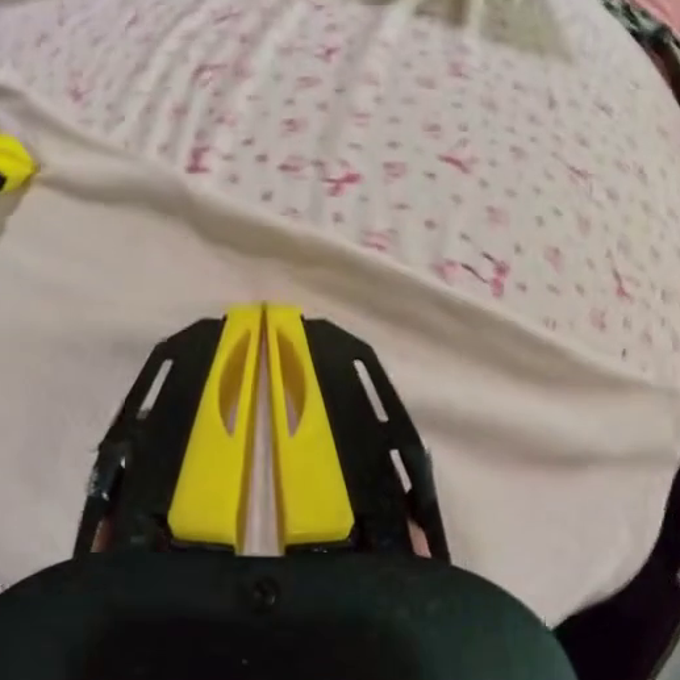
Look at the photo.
How do the surface at (91, 296) and the surface at (497, 150) compare, which is closer to the camera?

surface at (91, 296)

Relative to the camera, is the surface at (537, 78) nearer than the surface at (562, 361)?

Nope

The surface at (537, 78) and the surface at (497, 150): distance (mm)? Leave out the unit.

131

